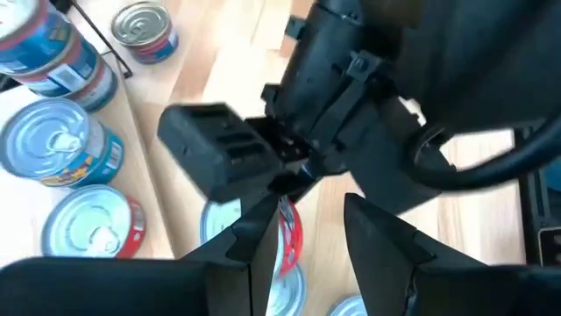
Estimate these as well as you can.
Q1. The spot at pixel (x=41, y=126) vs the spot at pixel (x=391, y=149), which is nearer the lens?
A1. spot at pixel (x=391, y=149)

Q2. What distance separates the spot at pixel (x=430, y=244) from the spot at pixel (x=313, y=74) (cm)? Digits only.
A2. 10.5

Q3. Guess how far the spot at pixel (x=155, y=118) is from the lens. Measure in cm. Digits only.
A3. 40.1

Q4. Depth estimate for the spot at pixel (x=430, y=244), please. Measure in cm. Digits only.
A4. 6.8

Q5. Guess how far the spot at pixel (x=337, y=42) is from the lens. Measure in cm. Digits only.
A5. 13.8

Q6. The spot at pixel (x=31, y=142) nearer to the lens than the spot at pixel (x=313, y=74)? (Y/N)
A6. N.

